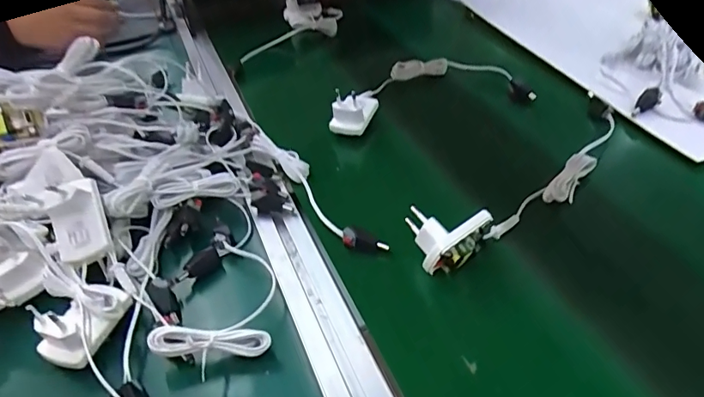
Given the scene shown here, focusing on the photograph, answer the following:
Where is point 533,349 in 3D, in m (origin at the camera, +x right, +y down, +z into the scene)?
(0.149, 0.124, 0.402)

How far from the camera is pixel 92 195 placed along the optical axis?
380 millimetres

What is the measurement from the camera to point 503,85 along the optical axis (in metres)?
0.599

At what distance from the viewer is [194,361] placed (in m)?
0.341

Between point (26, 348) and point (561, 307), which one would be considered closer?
point (26, 348)

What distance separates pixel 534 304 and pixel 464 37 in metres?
0.527

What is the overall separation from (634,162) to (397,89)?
0.286 meters

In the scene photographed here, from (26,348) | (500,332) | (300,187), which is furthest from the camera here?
(300,187)

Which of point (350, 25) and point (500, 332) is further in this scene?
point (350, 25)

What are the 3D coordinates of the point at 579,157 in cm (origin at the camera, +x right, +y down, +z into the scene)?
(21.7, -3.9, 46.7)

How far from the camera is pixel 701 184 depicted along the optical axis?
455 mm

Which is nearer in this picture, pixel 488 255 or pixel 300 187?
pixel 488 255

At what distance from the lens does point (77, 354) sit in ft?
1.078

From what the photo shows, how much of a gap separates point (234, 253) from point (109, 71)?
21.4 centimetres

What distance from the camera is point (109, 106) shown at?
458mm

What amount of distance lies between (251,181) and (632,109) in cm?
41.5

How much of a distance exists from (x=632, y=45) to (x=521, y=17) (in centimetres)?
30.7

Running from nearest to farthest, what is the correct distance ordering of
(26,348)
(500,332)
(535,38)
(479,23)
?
1. (26,348)
2. (500,332)
3. (479,23)
4. (535,38)

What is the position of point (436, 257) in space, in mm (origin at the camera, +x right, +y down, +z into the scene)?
(62, 43, 361)

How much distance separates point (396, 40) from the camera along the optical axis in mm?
956

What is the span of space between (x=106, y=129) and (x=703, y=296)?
0.541m

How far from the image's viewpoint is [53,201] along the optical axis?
35.8 centimetres

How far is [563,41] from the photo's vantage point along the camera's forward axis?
948 mm
